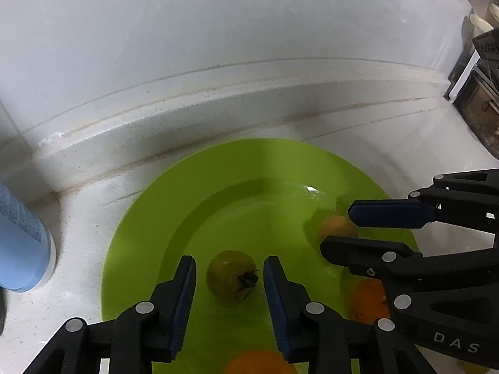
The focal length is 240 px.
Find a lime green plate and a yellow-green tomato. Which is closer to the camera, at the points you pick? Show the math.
Lime green plate: pixel (259, 198), depth ~ 17.4 cm
Yellow-green tomato: pixel (231, 272), depth ~ 11.9 cm
Compare the depths: 11.9 < 17.4
Closer: yellow-green tomato
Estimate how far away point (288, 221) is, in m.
0.167
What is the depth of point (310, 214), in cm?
17.1
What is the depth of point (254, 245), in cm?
15.7
